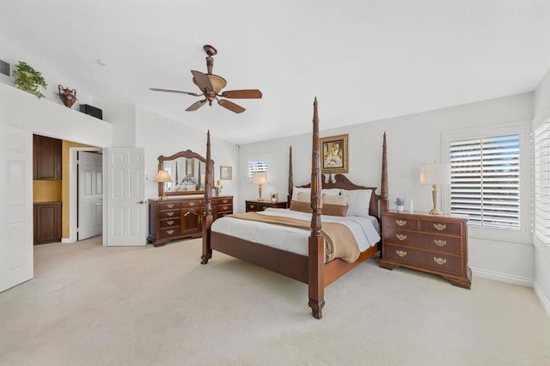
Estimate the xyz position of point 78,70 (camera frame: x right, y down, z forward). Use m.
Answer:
(-3.17, -1.81, 3.64)

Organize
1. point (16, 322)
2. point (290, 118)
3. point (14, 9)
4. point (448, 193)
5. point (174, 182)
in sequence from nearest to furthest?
point (16, 322)
point (14, 9)
point (448, 193)
point (290, 118)
point (174, 182)

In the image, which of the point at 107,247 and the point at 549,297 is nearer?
the point at 549,297

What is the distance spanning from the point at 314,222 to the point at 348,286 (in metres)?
1.20

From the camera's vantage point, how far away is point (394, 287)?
287cm

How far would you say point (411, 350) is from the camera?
1.80 metres

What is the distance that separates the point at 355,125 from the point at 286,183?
210cm

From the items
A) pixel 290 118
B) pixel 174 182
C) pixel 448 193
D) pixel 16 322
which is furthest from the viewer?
pixel 174 182

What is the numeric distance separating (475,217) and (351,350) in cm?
281

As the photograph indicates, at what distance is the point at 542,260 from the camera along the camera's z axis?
2.54 meters

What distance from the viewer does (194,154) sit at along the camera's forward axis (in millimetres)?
5668

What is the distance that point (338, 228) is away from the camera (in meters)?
2.91

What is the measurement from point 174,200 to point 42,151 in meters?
2.92

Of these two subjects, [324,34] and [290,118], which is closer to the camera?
[324,34]

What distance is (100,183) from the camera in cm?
567

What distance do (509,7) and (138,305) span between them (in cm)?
430

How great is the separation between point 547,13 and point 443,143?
1.98 metres

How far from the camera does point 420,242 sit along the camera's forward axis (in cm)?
317

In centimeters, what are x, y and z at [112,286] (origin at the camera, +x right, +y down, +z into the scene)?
(-208, 132, 288)

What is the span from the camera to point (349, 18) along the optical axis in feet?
6.68

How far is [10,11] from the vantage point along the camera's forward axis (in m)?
2.57

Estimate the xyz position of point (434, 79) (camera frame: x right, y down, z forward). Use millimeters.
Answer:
(1985, -1289, 2812)

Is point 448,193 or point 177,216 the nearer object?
point 448,193
